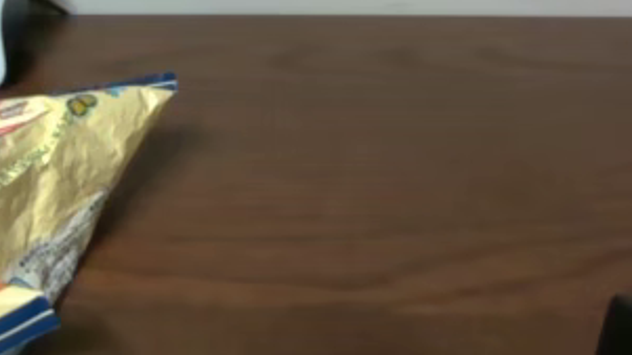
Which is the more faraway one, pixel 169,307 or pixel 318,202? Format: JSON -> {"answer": "pixel 318,202"}
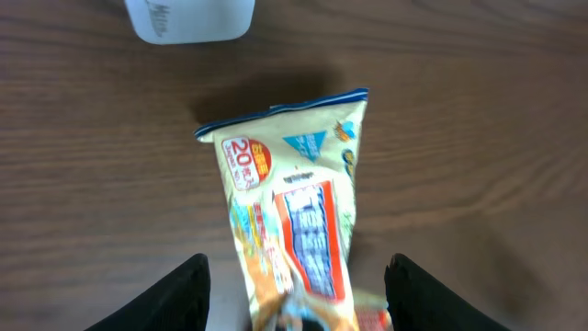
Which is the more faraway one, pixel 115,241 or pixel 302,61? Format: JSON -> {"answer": "pixel 302,61"}
